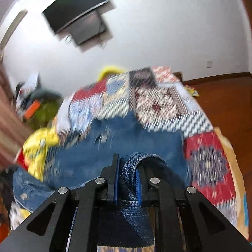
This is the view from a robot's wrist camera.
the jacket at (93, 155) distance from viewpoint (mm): 387
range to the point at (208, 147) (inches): 10.7
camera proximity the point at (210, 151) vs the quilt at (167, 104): point at (210, 151)
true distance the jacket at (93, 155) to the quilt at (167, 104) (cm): 37.2
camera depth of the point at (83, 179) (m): 0.331
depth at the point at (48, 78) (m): 1.333
